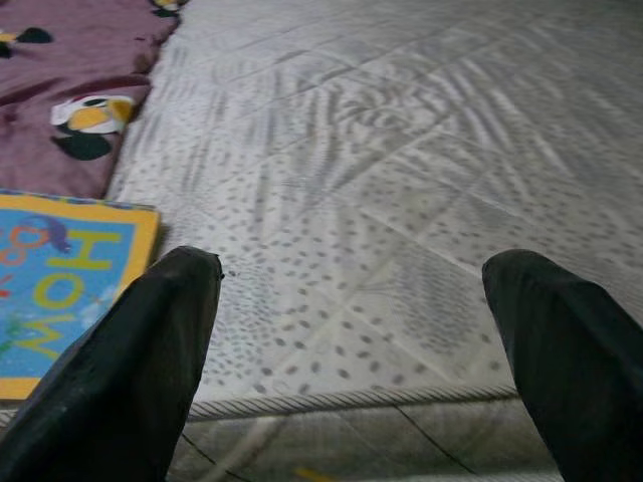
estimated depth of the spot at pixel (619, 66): 0.690m.
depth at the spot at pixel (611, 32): 0.814m.
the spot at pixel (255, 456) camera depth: 0.265m.
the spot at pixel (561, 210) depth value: 0.410m.
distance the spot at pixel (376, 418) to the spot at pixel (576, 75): 0.658m.
